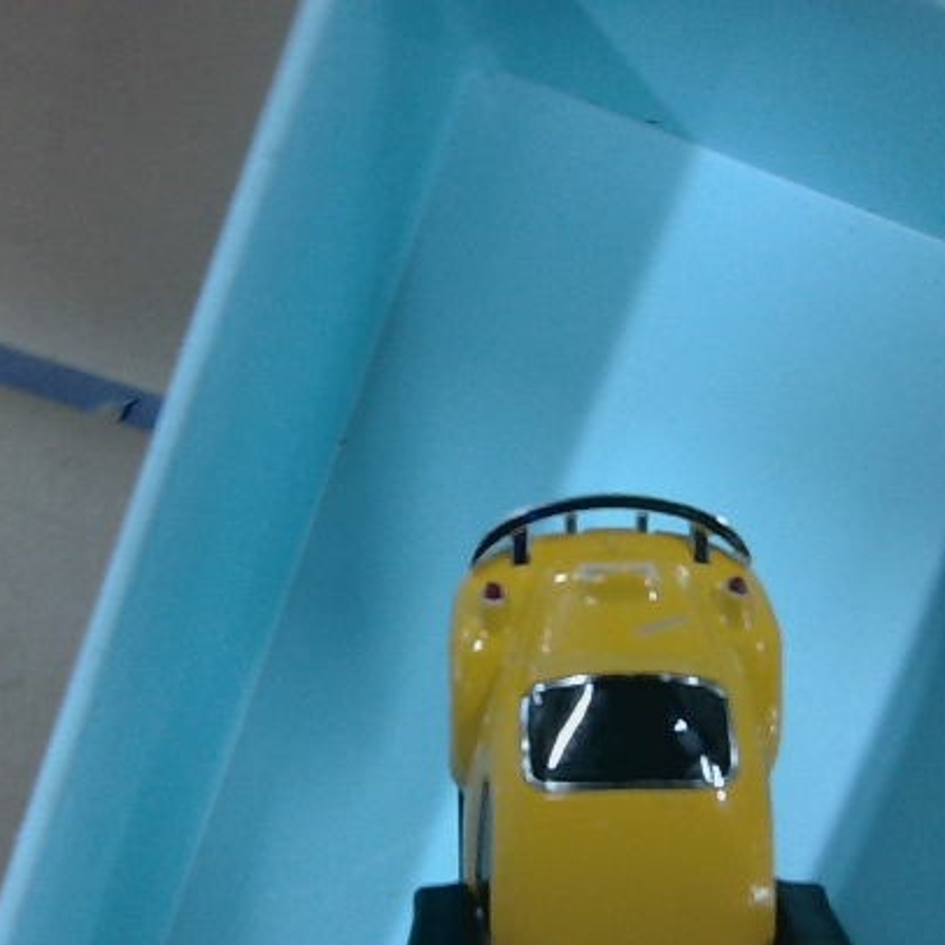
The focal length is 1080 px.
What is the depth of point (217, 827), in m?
0.288
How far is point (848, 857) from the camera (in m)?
0.291
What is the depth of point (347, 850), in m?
0.287
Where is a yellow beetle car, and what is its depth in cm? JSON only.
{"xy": [617, 638], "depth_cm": 14.8}
